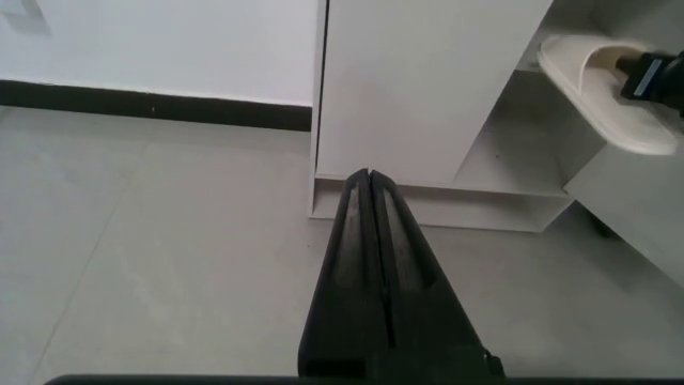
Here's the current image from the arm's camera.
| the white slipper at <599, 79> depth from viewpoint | 38.1 centimeters. |
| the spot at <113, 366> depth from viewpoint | 52.0 centimeters. |
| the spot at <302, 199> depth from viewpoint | 73.1 centimeters. |
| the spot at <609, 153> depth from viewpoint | 54.8 centimeters. |
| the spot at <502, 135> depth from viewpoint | 71.1 centimeters. |
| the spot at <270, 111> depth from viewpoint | 80.1 centimeters. |
